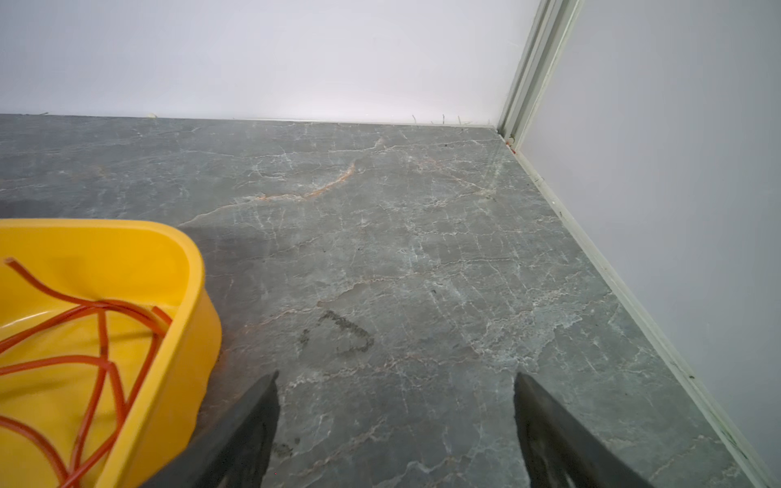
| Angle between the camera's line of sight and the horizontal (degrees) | 48 |
